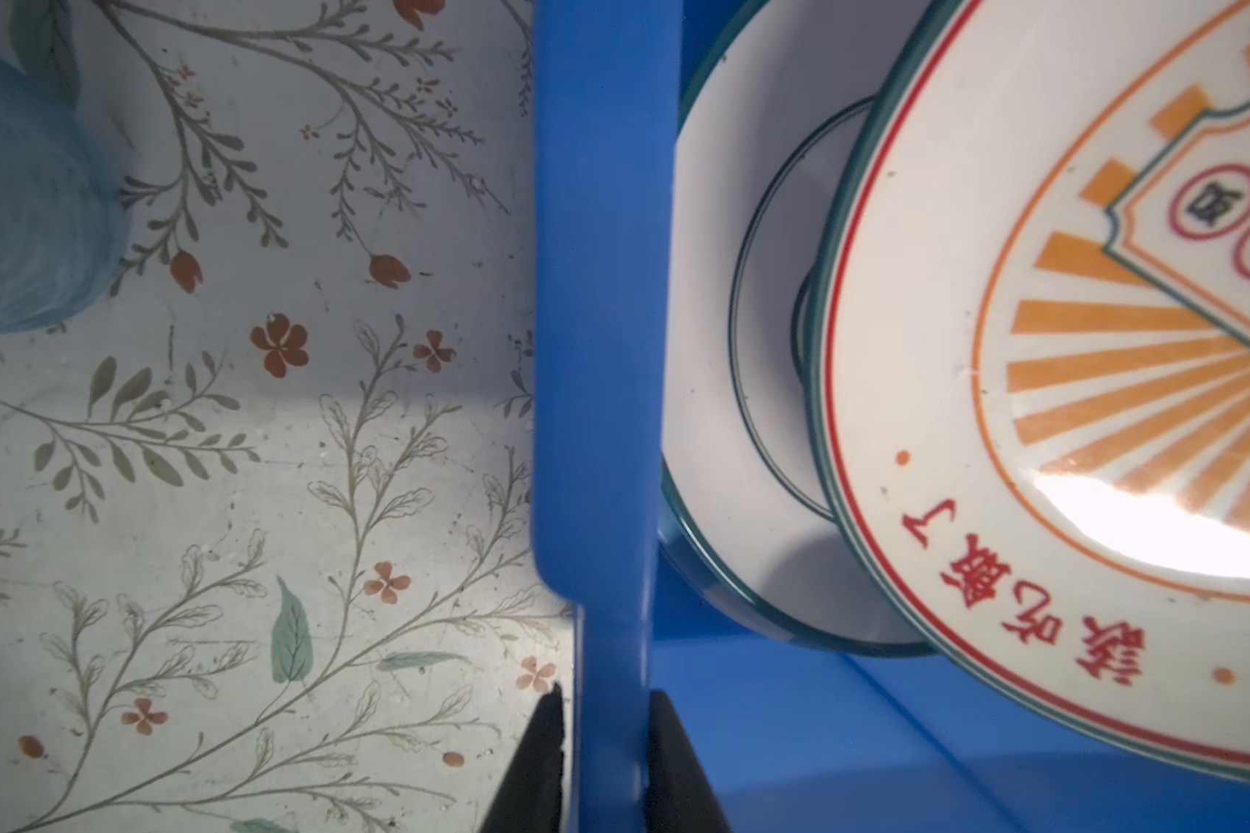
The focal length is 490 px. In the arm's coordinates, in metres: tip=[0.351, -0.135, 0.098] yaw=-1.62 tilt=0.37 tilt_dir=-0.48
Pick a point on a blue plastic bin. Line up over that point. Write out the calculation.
Blue plastic bin: pixel (879, 769)
Going straight down, the gripper lands at: (595, 724)
Error right in the picture ≈ 0.080 m
Error up in the picture ≈ -0.035 m
Picture right, in the arm's axes = (cos(yaw), sin(yaw)) = (cos(-1.62), sin(-1.62)) = (-0.049, -0.999)
Picture up, in the arm's axes = (-sin(yaw), cos(yaw)) = (0.999, -0.049)
Move = error right × picture right + error up × picture up = 0.080 × (-0.049, -0.999) + (-0.035) × (0.999, -0.049) = (-0.039, -0.078) m
New position = tip + move = (0.351, -0.135) + (-0.039, -0.078) = (0.312, -0.213) m
Length of the move = √((-0.039)² + (-0.078)²) = 0.087 m
Lined up already (within 0.02 m)? 0.087 ≥ 0.02, so no
